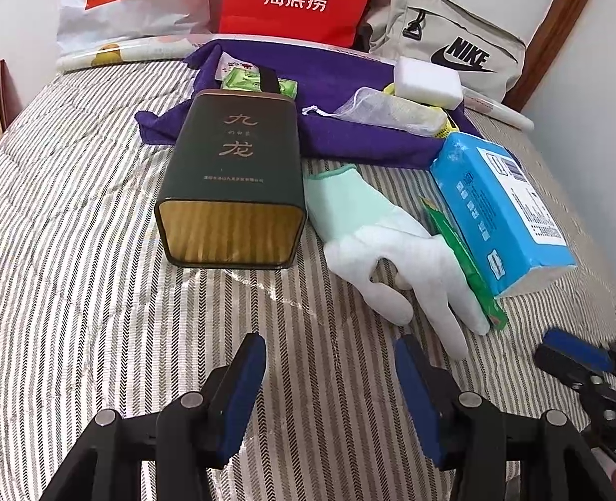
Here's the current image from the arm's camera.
> Please compute the straight-line distance between the green packet at (466, 266) and the dark green tin at (231, 186).
0.168 m.
> What depth does the camera see the dark green tin at (231, 186) at?
0.148 m.
> Which one is less deep in the scene, the green packet at (466, 266) or the grey Nike bag at (446, 46)?
The green packet.
> For this image, determine the depth of point (363, 150).
0.267 m.
